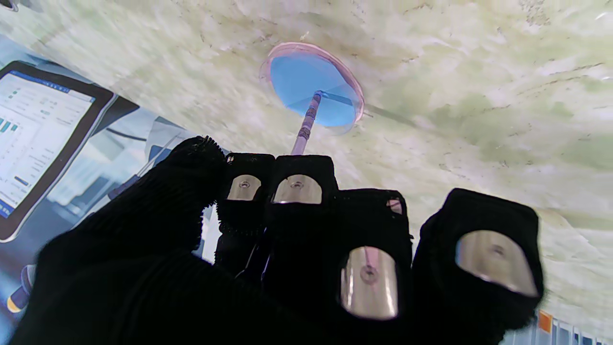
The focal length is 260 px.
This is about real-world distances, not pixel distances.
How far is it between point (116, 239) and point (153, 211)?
1.2cm

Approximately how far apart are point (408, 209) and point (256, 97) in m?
0.224

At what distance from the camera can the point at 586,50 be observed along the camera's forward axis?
107 millimetres

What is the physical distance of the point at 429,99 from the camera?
16.9 centimetres

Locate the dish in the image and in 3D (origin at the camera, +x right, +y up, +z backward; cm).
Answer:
(282, 54), at (-1.6, 8.9, -19.8)

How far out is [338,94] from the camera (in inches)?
7.98

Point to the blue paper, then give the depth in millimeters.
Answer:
(312, 88), 212 millimeters

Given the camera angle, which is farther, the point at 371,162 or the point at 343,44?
the point at 371,162

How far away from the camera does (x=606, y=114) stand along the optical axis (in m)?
0.124

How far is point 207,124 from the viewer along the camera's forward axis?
430 mm

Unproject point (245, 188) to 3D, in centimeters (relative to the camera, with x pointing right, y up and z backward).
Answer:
(-2.0, -0.6, -9.1)

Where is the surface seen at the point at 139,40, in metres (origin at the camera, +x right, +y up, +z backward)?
(-0.185, 0.148, -0.293)

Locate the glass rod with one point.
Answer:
(306, 126)

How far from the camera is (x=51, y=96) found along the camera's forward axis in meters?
0.643

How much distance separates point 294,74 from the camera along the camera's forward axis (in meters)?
0.209

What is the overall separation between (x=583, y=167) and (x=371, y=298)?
7.38 inches

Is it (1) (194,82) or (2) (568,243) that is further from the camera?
(1) (194,82)

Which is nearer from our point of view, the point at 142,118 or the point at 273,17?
the point at 273,17

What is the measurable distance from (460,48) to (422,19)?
0.024 meters

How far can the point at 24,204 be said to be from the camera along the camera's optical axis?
20.29 inches
